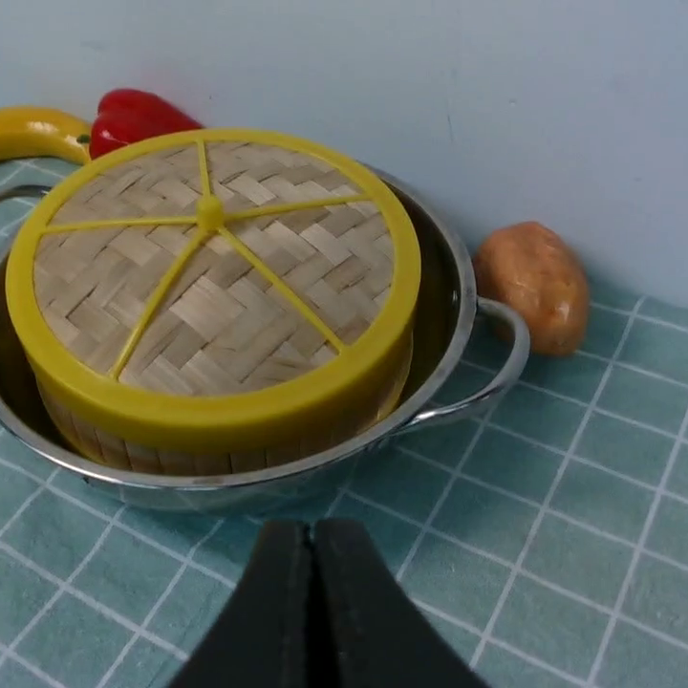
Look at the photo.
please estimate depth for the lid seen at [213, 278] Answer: I'd estimate 43.2 centimeters.
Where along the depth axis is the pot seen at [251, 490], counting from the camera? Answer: Its depth is about 39.3 centimeters.
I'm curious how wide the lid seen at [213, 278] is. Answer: Probably around 21.5 centimeters.
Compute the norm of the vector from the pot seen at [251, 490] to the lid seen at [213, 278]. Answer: My estimate is 10.9 centimeters.
